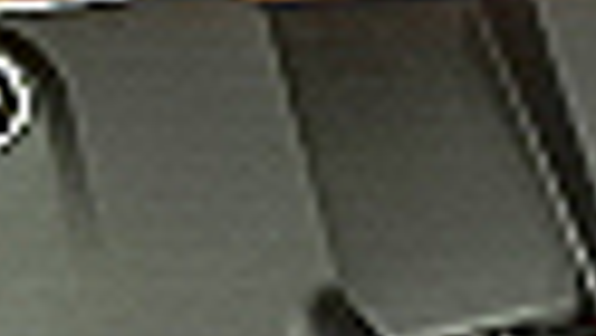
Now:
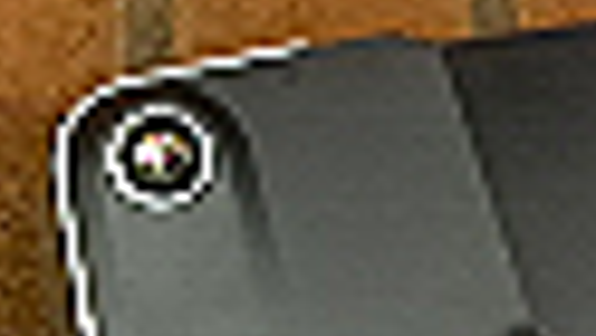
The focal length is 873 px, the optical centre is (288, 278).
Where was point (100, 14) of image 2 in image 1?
out of view
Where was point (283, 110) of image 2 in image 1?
[102, 58]
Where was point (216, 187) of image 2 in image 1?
[30, 135]
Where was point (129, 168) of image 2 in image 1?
out of view
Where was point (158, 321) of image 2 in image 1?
out of view
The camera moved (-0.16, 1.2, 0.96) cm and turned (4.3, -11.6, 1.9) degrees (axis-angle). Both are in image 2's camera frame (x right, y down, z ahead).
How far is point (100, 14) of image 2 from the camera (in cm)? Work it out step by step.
Same point in image 1: out of view, so can't triangulate
Depth by eye ≈ 76.2 cm
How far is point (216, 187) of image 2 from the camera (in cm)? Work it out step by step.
Same point in image 1: (30, 135)
Lens distortion: small
Corrected for the turn = (30, 135) rotated by (-4.3, 11.6, -1.9) degrees = (212, 211)
Disparity in y = 211 − 187 = 24 px
Pixels from centre = 211 − 278 = -67 px
Depth = (focal length × move down − pixels from centre × move ahead) ÷ disparity = (873 × 1.2 − (-67) × 0.96) ÷ 24 = (1047.6 − (-64.32)) ÷ 24 = 1111.92 ÷ 24 = 46.3 cm
